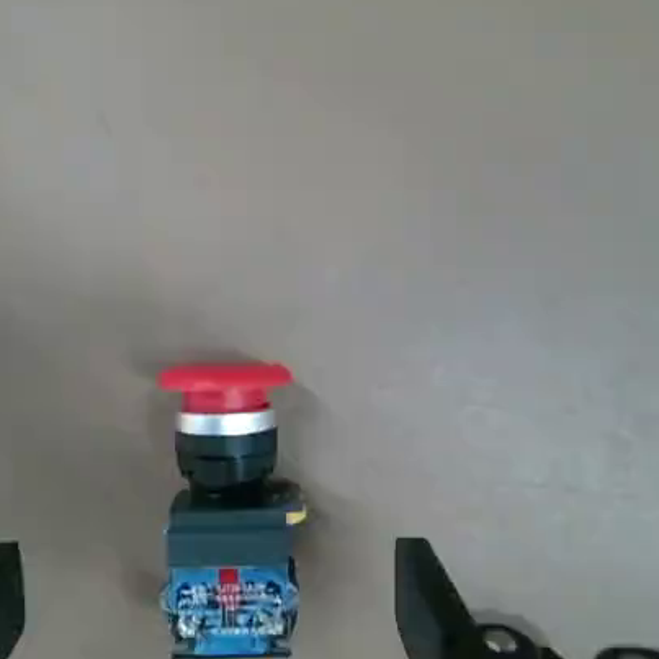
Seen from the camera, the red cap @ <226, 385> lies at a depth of 6.8 inches.
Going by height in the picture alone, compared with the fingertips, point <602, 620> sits lower.
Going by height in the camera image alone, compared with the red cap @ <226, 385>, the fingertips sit lower.
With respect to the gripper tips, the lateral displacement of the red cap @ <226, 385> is 0.1 inches to the right.
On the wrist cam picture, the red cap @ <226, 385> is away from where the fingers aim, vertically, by 1.4 inches up.
